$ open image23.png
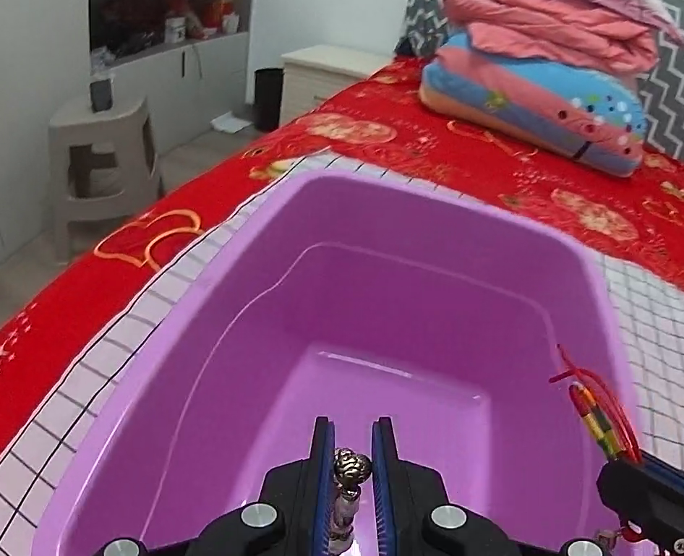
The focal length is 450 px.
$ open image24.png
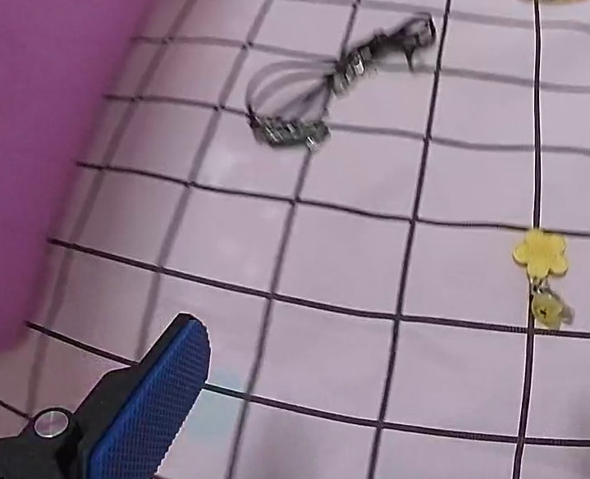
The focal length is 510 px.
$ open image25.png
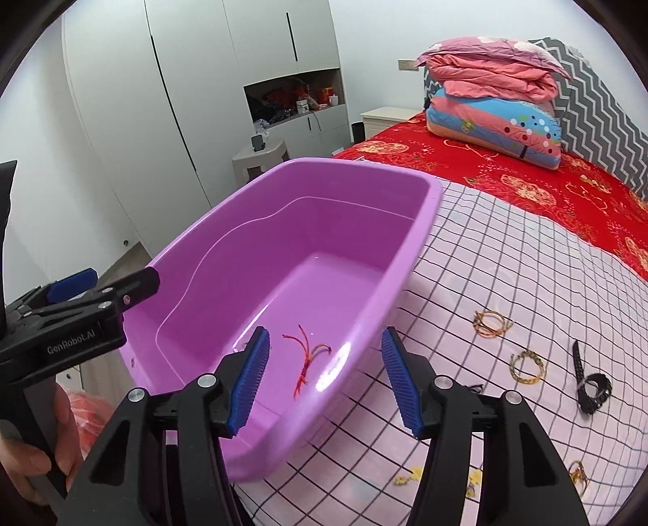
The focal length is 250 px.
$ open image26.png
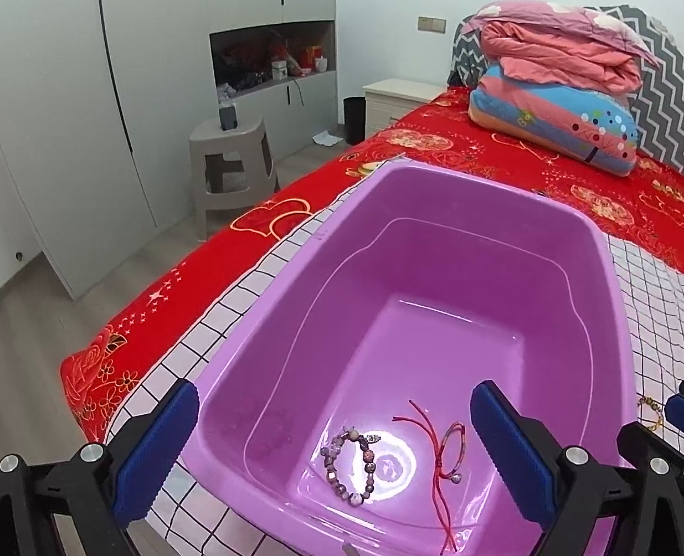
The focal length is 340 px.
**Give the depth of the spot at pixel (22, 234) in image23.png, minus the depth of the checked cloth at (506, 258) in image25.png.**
86.1 centimeters.

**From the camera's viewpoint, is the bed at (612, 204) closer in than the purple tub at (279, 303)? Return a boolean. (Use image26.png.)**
False

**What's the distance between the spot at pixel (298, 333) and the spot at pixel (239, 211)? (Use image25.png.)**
19.7 centimeters.

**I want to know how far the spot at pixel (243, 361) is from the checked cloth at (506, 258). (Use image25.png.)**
50.8 centimeters.

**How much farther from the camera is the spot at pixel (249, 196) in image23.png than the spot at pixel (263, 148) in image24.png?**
45.7 centimeters.

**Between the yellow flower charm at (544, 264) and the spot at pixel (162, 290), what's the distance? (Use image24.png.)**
14.6 centimeters.

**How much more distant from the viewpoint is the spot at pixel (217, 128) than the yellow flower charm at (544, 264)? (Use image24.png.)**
5.3 centimeters.

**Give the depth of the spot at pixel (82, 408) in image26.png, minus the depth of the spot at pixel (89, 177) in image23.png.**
-99.4 centimeters.

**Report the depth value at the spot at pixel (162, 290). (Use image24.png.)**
19.5 centimeters.

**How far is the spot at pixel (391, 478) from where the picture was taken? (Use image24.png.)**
15.3 centimeters.

